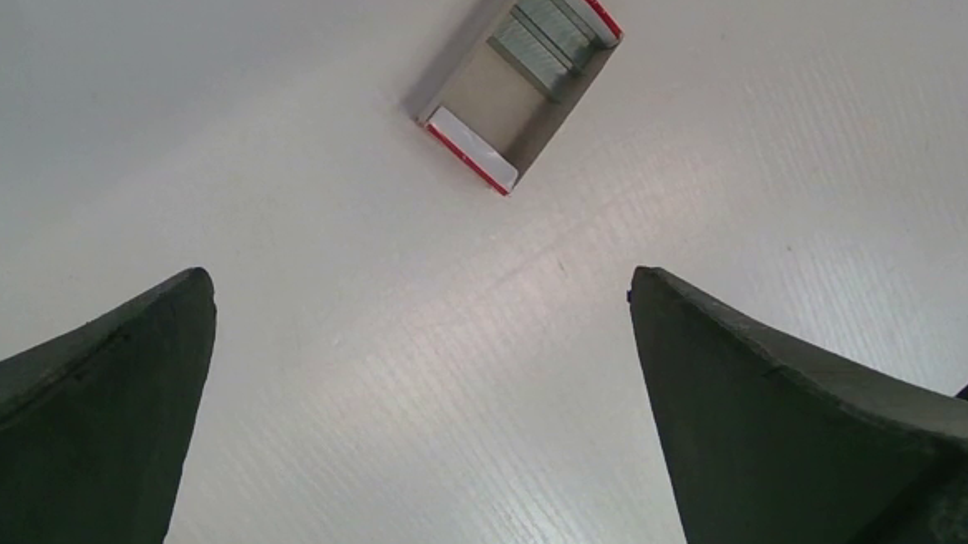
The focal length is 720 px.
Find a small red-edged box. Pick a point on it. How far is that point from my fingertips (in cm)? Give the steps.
Where the fingertips would meet: at (421, 287), depth ≈ 14.9 cm
Small red-edged box: at (496, 113), depth ≈ 23.8 cm
Ahead = object depth - fingertip depth = 23.8 - 14.9 = 8.9 cm
Right of the fingertips ≈ 2.3 cm
Down from the fingertips ≈ -4.7 cm
Distance = √(ahead² + right² + down²) = √(8.9² + 2.3² + (-4.7)²) = 10.3 cm
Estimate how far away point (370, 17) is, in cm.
21.8
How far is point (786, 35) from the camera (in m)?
0.275
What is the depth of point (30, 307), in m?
0.200
